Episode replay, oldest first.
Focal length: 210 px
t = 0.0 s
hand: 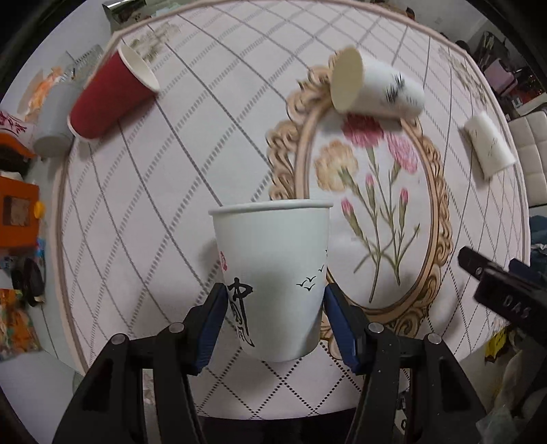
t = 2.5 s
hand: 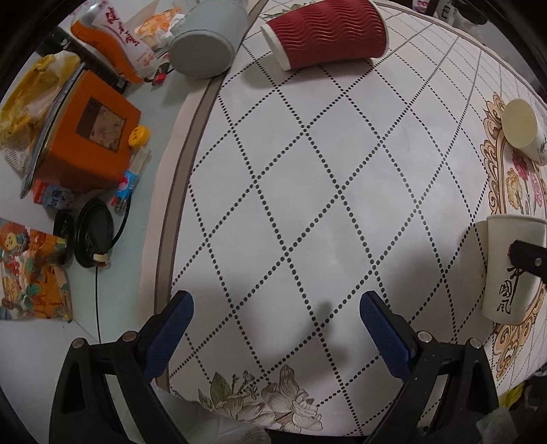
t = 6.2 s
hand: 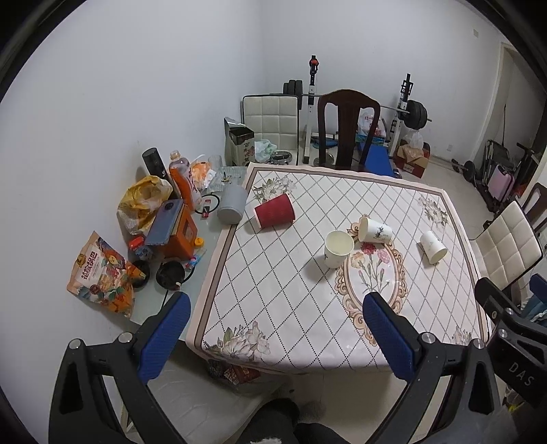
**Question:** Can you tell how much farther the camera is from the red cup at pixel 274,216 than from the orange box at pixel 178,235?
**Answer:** ~9.8 centimetres.

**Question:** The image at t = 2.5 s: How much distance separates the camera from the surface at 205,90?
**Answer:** ~19.9 centimetres.

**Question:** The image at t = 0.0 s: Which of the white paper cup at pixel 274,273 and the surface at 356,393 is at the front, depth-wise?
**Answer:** The white paper cup at pixel 274,273.

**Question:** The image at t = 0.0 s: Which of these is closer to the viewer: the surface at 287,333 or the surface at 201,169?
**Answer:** The surface at 287,333.

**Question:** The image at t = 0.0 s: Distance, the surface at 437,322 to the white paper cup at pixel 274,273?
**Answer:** ~24.6 centimetres.

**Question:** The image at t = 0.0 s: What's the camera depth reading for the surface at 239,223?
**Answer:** ~8.6 centimetres.

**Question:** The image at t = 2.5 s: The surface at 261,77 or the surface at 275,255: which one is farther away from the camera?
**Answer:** The surface at 261,77.

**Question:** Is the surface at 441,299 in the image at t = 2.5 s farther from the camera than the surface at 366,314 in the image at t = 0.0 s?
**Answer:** No.

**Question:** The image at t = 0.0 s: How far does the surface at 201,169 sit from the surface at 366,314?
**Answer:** ~21.9 centimetres.

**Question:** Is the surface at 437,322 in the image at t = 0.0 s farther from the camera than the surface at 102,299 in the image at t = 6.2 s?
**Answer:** No.

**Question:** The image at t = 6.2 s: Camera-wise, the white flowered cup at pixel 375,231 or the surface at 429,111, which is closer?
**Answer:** The white flowered cup at pixel 375,231.

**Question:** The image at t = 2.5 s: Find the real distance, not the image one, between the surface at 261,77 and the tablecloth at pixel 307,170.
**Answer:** ~13.1 centimetres.

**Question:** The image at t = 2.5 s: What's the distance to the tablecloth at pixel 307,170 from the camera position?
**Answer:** ~16.5 centimetres.

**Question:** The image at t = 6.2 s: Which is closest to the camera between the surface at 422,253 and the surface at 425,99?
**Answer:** The surface at 422,253.

